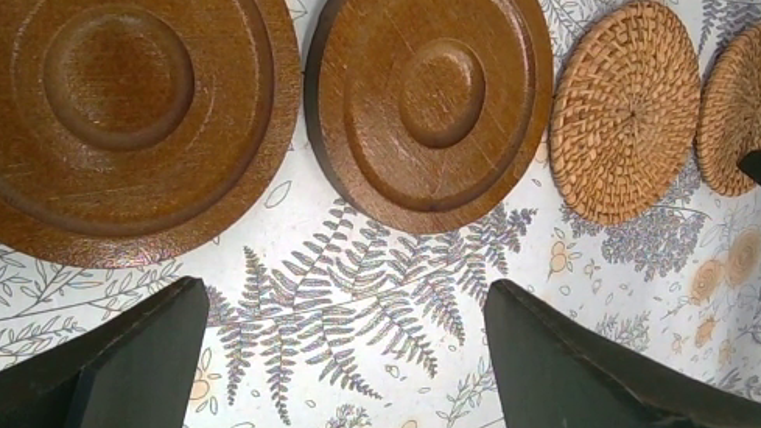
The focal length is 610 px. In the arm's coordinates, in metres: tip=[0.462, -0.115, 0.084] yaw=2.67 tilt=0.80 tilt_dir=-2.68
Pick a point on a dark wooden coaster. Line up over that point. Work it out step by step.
Dark wooden coaster: at (91, 58)
Going straight down, the gripper lands at: (238, 222)
Offset right in the image ≈ -0.043 m
Offset up in the image ≈ 0.056 m
Image right, in the arm's axes = (cos(yaw), sin(yaw)) = (cos(2.67), sin(2.67)) = (-0.891, 0.454)
Image up, in the arm's axes = (-sin(yaw), cos(yaw)) = (-0.454, -0.891)
Move = offset right × image right + offset up × image up = -0.043 × (-0.891, 0.454) + 0.056 × (-0.454, -0.891) = (0.013, -0.069) m
Goal = tip + move = (0.462, -0.115) + (0.013, -0.069) = (0.475, -0.184) m
Length of the move = √(0.013² + (-0.069)²) = 0.070 m
Lined up before the move (within 0.02 m)? 0.070 ≥ 0.02, so no
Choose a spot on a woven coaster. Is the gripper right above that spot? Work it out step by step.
Woven coaster: at (629, 92)
Going straight down, the gripper lands at: (238, 222)
Offset right in the image ≈ 0.192 m
Offset up in the image ≈ 0.038 m
Image right, in the arm's axes = (cos(yaw), sin(yaw)) = (cos(2.67), sin(2.67)) = (-0.891, 0.454)
Image up, in the arm's axes = (-sin(yaw), cos(yaw)) = (-0.454, -0.891)
Move = offset right × image right + offset up × image up = 0.192 × (-0.891, 0.454) + 0.038 × (-0.454, -0.891) = (-0.188, 0.053) m
Goal = tip + move = (0.462, -0.115) + (-0.188, 0.053) = (0.274, -0.062) m
Length of the move = √((-0.188)² + 0.053²) = 0.195 m
Lined up (within 0.02 m)? 0.195 ≥ 0.02, so no
